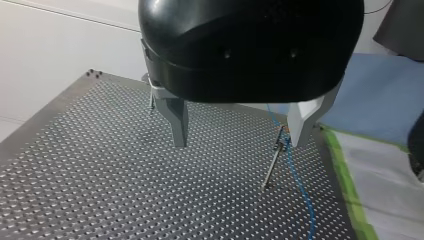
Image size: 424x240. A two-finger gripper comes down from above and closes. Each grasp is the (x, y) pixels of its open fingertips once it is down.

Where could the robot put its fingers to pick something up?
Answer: [[274, 131], [287, 144]]

